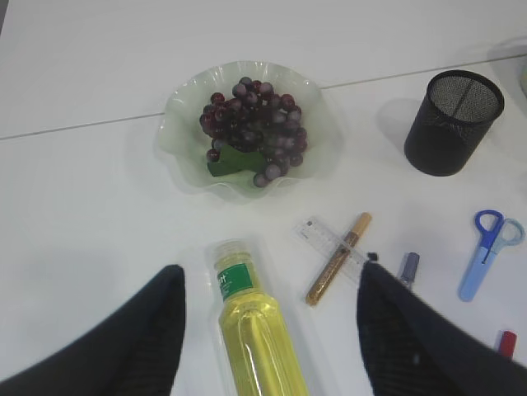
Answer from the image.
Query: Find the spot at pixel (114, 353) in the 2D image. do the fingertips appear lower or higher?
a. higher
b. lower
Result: a
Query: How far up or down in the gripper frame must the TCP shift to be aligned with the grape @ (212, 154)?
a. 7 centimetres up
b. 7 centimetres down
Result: b
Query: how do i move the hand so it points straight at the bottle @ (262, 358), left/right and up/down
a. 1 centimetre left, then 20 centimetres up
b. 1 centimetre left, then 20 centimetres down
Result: b
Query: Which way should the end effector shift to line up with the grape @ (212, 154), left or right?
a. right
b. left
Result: b
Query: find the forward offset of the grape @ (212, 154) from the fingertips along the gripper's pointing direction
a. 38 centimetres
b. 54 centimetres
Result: a
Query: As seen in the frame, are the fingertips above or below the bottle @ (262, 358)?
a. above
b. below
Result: a
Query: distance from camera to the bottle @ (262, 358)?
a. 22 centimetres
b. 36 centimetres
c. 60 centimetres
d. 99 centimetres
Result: b
